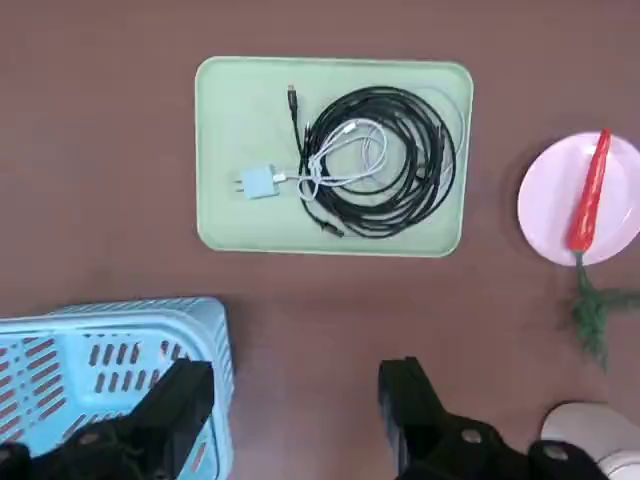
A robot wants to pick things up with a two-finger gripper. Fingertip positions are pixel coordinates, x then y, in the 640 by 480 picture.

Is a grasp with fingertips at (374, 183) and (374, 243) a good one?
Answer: Yes

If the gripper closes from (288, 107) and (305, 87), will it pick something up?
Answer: No

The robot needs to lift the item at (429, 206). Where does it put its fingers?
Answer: [[379, 180], [397, 240]]

